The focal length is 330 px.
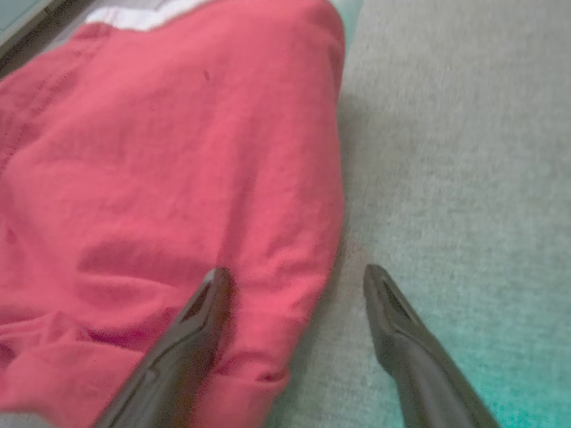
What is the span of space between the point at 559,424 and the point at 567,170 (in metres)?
0.068

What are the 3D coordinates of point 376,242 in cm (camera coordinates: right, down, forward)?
(2.8, 0.9, 10.2)

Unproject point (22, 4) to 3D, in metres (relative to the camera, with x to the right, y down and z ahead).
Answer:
(-1.384, -1.105, 1.815)

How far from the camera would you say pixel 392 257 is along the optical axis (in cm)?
9.7

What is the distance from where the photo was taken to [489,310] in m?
0.081

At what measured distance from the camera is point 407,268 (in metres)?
0.094

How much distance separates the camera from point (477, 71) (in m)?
0.129

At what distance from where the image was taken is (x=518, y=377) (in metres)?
0.072

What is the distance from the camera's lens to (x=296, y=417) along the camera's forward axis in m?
0.085

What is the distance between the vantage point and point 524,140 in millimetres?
105

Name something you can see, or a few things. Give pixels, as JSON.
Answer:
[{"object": "garment", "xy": [129, 184]}]

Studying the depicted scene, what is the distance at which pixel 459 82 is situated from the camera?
0.423 ft

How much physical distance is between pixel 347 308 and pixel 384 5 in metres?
0.162
